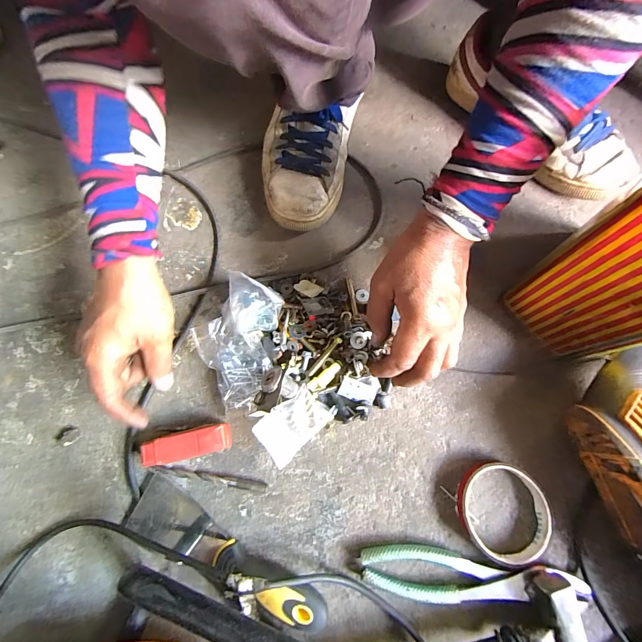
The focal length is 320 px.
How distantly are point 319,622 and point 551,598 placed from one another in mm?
196

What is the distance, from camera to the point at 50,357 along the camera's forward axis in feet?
1.271

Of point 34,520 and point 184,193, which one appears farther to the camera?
point 184,193

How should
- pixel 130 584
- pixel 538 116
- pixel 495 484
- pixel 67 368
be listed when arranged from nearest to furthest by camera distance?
1. pixel 538 116
2. pixel 130 584
3. pixel 495 484
4. pixel 67 368

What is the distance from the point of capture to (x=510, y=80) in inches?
8.19

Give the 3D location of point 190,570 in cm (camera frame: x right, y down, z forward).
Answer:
(-12.7, 24.4, 31.7)

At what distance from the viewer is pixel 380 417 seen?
35.3 centimetres

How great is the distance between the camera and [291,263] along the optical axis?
41.1 centimetres

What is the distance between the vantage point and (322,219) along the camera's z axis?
408mm

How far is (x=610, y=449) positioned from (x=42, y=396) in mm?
578

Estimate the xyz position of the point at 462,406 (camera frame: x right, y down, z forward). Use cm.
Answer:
(15.4, 9.3, 35.4)

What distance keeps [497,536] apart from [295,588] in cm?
19.9

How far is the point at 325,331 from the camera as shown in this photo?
0.372 m

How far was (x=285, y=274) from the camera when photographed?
40.3cm

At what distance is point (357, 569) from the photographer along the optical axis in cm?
31.1

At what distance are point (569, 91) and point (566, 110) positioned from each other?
0.011 meters

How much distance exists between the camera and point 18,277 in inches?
16.35

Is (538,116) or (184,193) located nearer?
(538,116)

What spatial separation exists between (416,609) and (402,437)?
15.0 cm

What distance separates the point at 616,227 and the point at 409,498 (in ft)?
0.957

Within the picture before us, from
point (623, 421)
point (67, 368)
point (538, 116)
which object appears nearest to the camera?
point (538, 116)

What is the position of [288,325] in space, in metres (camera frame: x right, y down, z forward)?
(-0.037, 0.005, 0.371)

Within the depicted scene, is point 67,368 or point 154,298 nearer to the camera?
point 154,298
